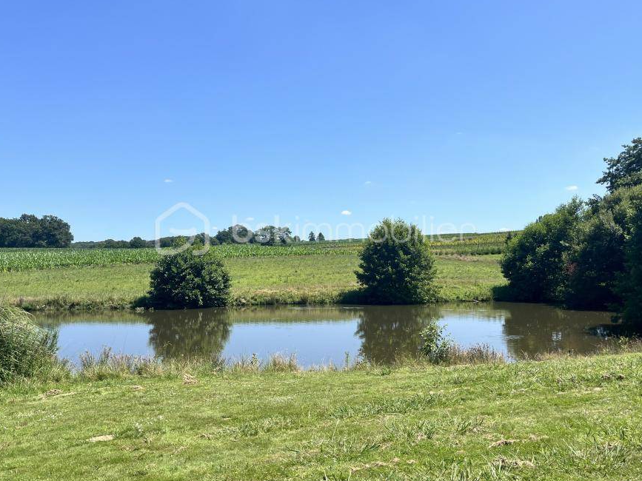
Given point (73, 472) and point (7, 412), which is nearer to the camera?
point (73, 472)

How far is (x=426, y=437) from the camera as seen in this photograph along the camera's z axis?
581 cm

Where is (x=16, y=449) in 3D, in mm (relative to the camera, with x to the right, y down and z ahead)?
(-4180, 2873, 6695)

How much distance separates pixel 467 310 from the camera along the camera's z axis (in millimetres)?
33243

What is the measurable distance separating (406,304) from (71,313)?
2342cm

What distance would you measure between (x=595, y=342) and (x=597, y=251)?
10472 mm

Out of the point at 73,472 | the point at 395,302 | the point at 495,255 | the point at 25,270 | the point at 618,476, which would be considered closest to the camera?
the point at 618,476

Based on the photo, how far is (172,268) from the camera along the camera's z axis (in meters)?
33.7

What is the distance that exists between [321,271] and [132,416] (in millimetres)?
40896

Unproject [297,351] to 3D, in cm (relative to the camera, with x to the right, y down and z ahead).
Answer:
(-98, 458, 2008)

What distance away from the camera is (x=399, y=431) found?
615 centimetres

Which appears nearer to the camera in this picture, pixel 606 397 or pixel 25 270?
pixel 606 397

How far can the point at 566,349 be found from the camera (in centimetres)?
1873

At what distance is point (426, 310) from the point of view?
3305cm

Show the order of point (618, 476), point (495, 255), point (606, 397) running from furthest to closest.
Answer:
point (495, 255)
point (606, 397)
point (618, 476)

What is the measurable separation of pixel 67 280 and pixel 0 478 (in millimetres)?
41829

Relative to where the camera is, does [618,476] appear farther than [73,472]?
No

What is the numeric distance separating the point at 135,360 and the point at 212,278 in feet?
69.3

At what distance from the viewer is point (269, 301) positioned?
35889 millimetres

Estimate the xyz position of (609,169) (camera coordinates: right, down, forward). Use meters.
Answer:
(27.86, -6.89, 47.08)

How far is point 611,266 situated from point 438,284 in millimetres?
13331

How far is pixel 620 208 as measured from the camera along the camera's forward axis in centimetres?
2837

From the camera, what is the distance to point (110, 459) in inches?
237
